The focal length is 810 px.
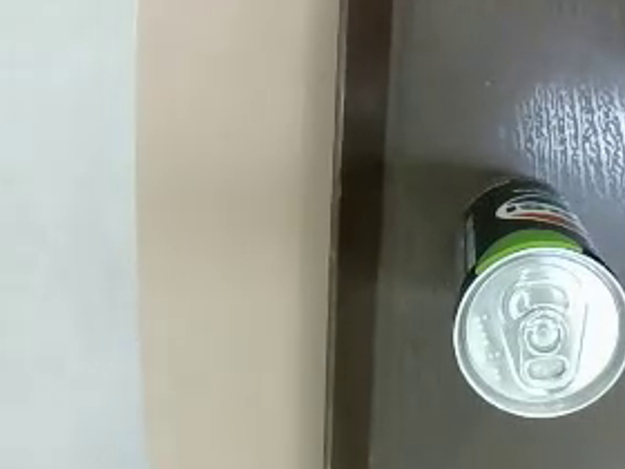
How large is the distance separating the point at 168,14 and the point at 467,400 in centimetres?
21.7

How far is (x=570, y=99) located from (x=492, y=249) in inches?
4.38

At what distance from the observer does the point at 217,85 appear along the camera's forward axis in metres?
0.335

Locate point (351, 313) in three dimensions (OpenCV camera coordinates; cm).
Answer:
(1.7, 3.4, 35.0)

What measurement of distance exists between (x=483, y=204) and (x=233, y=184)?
106 mm

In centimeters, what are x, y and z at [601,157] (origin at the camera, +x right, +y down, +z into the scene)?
(12.3, -3.4, 33.0)

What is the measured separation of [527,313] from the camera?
0.231 meters

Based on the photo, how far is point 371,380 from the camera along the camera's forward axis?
0.361 m

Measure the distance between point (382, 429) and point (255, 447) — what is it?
61 mm

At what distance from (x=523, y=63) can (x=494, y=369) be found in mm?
146

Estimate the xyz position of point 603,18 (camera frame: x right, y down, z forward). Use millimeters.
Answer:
(120, -92, 316)

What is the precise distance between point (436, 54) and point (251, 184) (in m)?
0.095

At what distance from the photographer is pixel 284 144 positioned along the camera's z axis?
339 mm

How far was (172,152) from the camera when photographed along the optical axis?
0.345 meters

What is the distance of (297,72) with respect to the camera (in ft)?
1.087

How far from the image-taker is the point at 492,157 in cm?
33.4

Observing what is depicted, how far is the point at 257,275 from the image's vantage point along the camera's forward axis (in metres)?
0.354

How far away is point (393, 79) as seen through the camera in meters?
0.329
